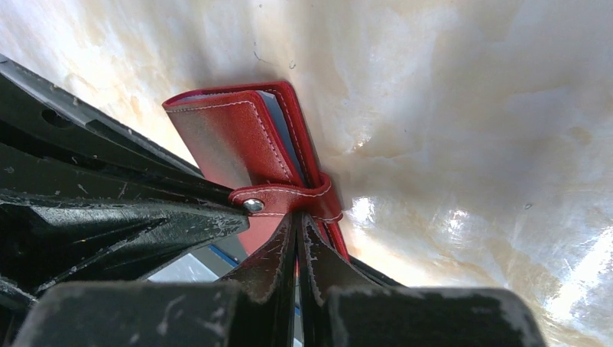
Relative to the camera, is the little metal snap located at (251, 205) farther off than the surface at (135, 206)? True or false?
true

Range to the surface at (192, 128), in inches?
about 6.1 in

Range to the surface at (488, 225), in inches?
about 4.0 in

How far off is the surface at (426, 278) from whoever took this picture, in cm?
about 13.7 cm

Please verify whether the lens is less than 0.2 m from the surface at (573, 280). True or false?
true

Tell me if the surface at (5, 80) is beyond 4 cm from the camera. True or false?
true

